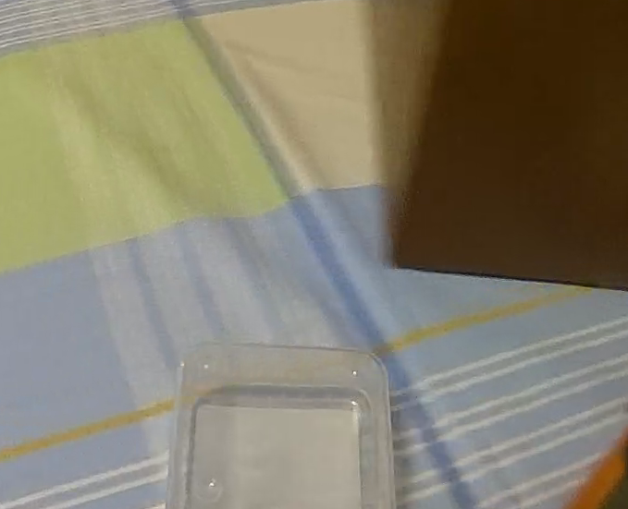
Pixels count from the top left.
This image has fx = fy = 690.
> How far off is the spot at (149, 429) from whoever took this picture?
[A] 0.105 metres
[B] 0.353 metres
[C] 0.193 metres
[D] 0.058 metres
C
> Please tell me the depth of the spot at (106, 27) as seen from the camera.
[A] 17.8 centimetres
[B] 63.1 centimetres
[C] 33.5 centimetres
C
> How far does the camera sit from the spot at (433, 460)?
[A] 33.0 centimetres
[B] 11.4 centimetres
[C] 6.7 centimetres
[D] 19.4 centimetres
D
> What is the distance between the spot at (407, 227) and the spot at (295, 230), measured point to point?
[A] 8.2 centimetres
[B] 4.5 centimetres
B
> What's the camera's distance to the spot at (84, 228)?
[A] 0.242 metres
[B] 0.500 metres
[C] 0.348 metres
A
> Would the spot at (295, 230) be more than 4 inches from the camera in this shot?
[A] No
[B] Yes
B
